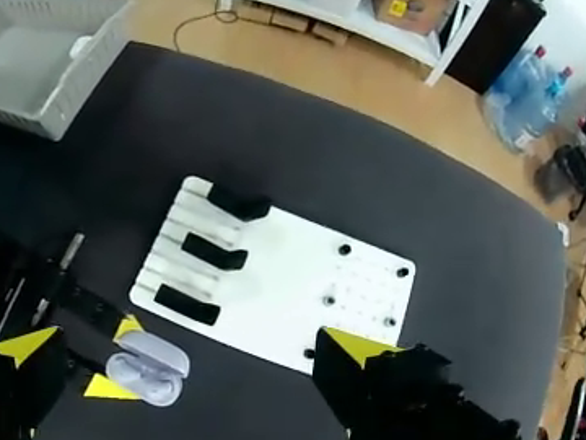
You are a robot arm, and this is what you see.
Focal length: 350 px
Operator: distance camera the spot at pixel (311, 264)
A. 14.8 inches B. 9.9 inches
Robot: A.
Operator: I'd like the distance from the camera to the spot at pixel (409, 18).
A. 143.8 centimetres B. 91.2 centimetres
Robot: A.
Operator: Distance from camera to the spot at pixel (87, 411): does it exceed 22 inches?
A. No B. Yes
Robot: A.
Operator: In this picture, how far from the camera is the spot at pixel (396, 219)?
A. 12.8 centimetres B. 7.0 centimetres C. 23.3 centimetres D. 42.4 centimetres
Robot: D.
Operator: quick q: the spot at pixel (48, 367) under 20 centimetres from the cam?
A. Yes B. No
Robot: A.
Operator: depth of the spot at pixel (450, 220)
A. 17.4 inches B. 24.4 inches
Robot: A.
